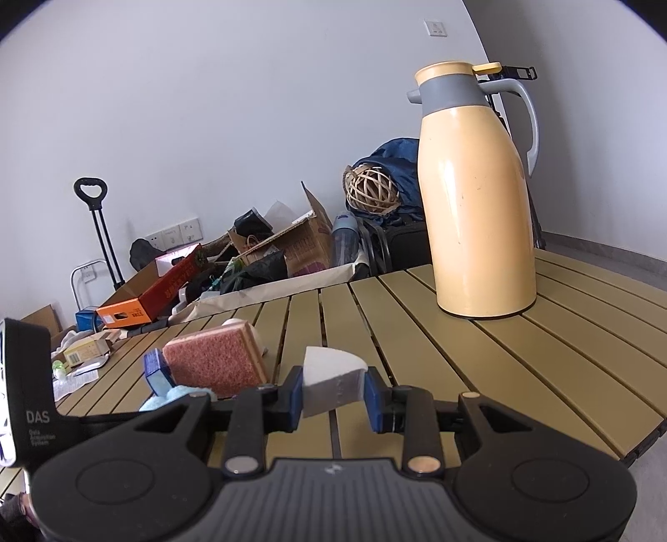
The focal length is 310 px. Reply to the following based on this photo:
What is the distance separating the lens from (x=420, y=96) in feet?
1.07

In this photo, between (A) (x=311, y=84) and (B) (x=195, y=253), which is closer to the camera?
(B) (x=195, y=253)

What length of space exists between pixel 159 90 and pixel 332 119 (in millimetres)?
767

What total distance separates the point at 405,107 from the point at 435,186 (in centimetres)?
96.4

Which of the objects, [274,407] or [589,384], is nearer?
[274,407]

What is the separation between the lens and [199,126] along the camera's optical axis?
1.00 m

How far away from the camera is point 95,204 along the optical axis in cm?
82.7

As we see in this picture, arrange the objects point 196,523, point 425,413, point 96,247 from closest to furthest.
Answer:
point 196,523, point 425,413, point 96,247

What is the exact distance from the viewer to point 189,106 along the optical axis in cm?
97.1

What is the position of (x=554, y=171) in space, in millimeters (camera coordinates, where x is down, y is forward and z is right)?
(-973, 1763, 1656)

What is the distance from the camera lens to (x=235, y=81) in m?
0.96

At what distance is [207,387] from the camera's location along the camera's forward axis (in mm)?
302

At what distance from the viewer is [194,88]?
0.95m

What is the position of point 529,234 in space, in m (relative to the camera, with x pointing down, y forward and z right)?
(-0.080, 0.315, 0.233)

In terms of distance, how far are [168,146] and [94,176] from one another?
415mm

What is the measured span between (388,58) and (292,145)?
1.870 ft

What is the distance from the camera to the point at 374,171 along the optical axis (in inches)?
38.27

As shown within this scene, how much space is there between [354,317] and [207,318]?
352 mm

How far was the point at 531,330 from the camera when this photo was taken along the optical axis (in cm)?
28.7

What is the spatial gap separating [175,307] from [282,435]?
23.53 inches

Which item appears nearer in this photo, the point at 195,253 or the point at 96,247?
the point at 195,253

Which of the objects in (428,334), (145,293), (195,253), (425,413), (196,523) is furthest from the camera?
(195,253)

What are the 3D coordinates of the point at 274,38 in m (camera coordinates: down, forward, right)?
(-1.072, 0.914, -0.247)
